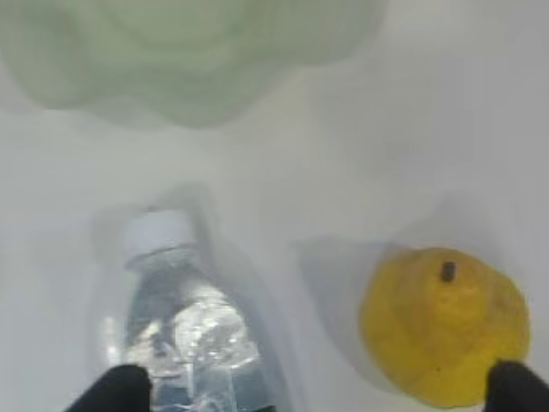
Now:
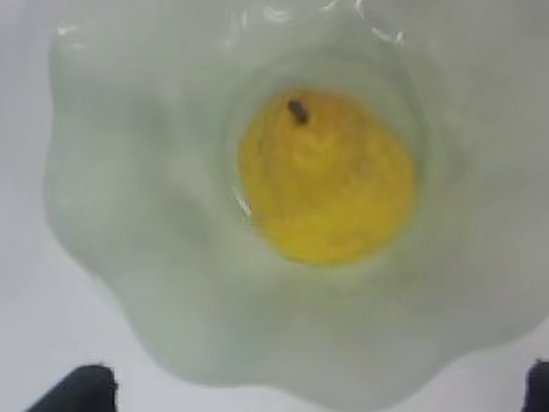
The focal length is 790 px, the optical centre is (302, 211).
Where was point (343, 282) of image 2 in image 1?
[193, 73]
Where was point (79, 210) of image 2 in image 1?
out of view
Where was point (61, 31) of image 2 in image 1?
out of view
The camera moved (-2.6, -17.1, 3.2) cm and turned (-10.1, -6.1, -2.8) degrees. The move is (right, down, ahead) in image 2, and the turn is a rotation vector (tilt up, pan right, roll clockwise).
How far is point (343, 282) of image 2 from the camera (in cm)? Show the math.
Same point in image 1: (193, 73)
Lens distortion: small
With the camera's turn undone = (193, 73) rotated by (10.1, 6.1, 2.8) degrees = (285, -78)
Shift in y = -78 - 282 = -360 px
Pixels from centre = -78 - 211 = -289 px
Depth = (focal length * move down - pixels from centre * move ahead) / shift = (790 * (-17.1) - (-289) * 3.2) / (-360) = (-13509 - (-924.8)) / (-360) = -12584.2 / (-360) = 35.0 cm
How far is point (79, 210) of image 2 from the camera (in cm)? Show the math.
Same point in image 1: out of view, so can't triangulate
Depth by eye ≈ 34.6 cm
